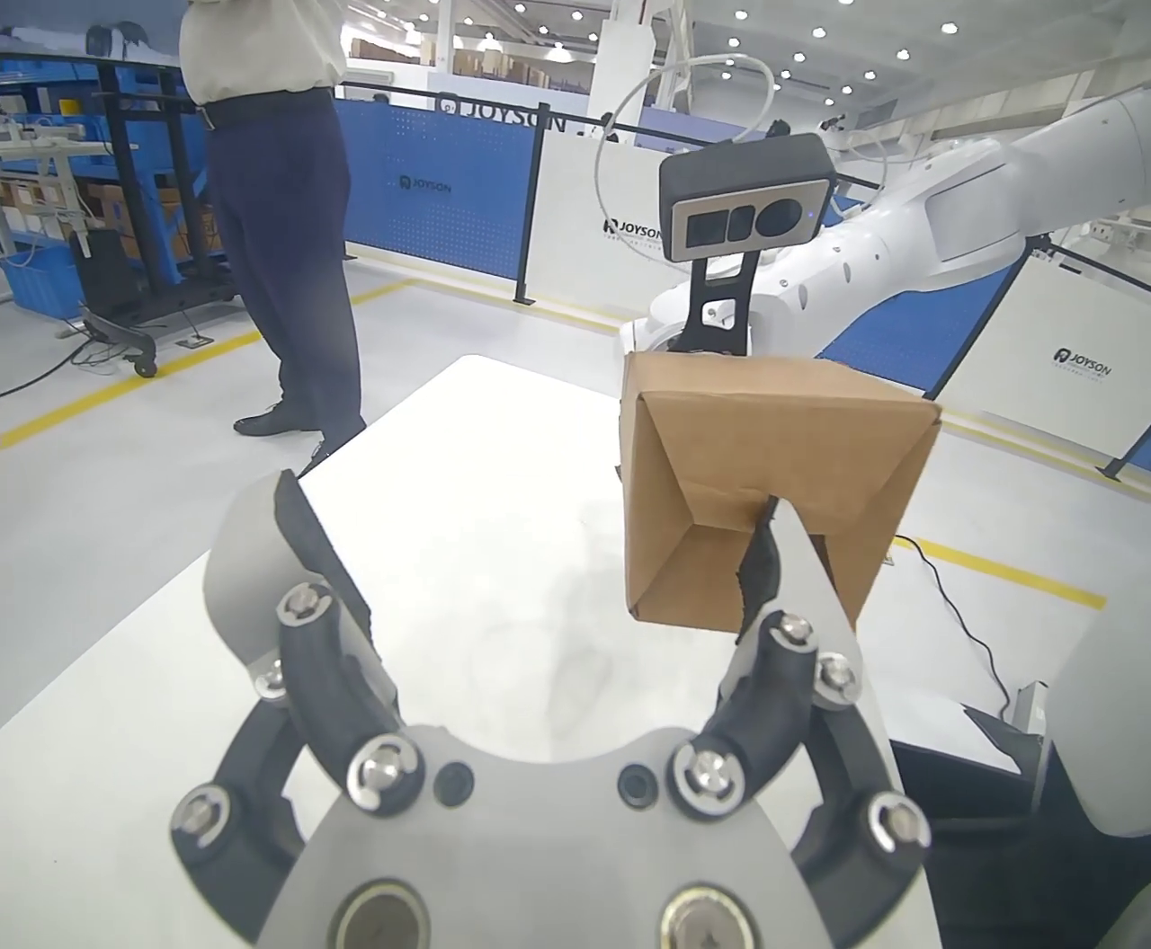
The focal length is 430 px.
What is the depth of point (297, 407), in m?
1.45
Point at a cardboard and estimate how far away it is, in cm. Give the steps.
Position in the image: (717, 436)
Endpoints: (624, 488), (907, 502)
Span in pixels = sqrt((907 - 624)**2 + (502 - 488)**2) = 283 px
Real span ~ 8.5 cm
Distance from the camera = focal length * real span / span in pixels = 430 * 8.5 / 283 = 12.9 cm
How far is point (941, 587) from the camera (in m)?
1.47
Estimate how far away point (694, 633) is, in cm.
39.7
